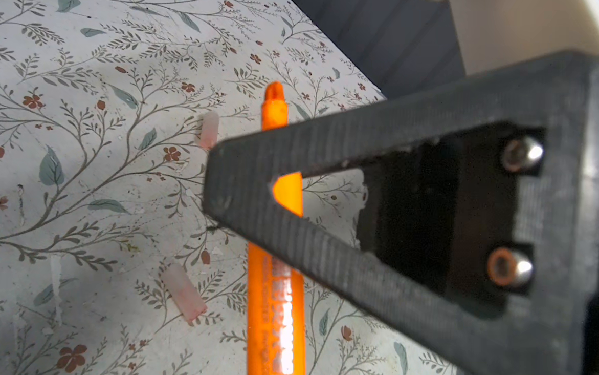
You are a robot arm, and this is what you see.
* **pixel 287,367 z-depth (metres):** 0.078
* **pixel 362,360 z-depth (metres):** 0.281
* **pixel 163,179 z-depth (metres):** 0.275
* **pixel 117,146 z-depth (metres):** 0.268
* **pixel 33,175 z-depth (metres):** 0.220
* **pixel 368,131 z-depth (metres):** 0.074
